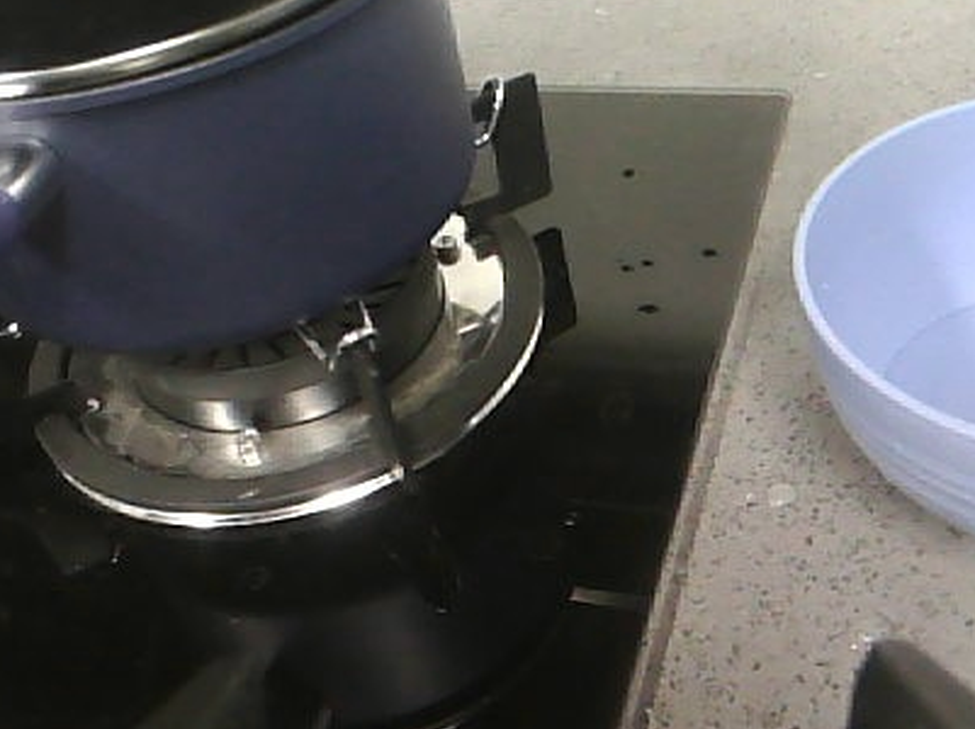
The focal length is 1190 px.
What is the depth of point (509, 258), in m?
0.424
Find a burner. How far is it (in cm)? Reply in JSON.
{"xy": [241, 436], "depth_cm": 37.3}
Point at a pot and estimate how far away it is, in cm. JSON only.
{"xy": [159, 83], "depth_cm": 27.0}
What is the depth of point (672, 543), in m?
0.341
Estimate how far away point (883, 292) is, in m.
0.361
